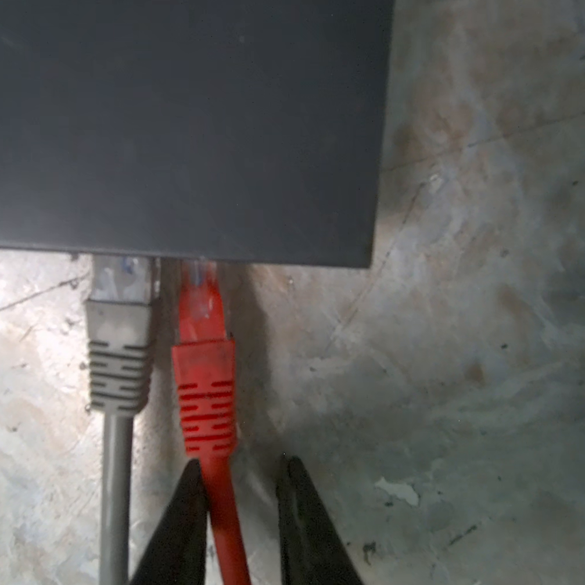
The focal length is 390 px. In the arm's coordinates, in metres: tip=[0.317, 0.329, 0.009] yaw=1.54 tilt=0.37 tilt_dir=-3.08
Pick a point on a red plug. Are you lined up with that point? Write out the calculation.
Red plug: pixel (204, 388)
Spot straight below the gripper: (237, 479)
Offset right in the image ≈ -0.006 m
Offset up in the image ≈ 0.025 m
Image right, in the arm's axes = (cos(yaw), sin(yaw)) = (cos(1.54), sin(1.54)) = (0.031, 1.000)
Image up, in the arm's axes = (-sin(yaw), cos(yaw)) = (-1.000, 0.031)
Move = offset right × image right + offset up × image up = -0.006 × (0.031, 1.000) + 0.025 × (-1.000, 0.031) = (-0.025, -0.005) m
Goal = tip + move = (0.317, 0.329) + (-0.025, -0.005) = (0.292, 0.324) m
Length of the move = √((-0.025)² + (-0.005)²) = 0.025 m
Lined up (within 0.02 m)? 0.025 ≥ 0.02, so no
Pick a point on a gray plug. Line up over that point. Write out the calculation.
Gray plug: pixel (121, 364)
Spot straight below the gripper: (237, 479)
Offset right in the image ≈ -0.022 m
Offset up in the image ≈ 0.032 m
Image right, in the arm's axes = (cos(yaw), sin(yaw)) = (cos(1.54), sin(1.54)) = (0.031, 1.000)
Image up, in the arm's axes = (-sin(yaw), cos(yaw)) = (-1.000, 0.031)
Move = offset right × image right + offset up × image up = -0.022 × (0.031, 1.000) + 0.032 × (-1.000, 0.031) = (-0.033, -0.021) m
Goal = tip + move = (0.317, 0.329) + (-0.033, -0.021) = (0.284, 0.308) m
Length of the move = √((-0.033)² + (-0.021)²) = 0.039 m
Lined up already (within 0.02 m)? 0.039 ≥ 0.02, so no
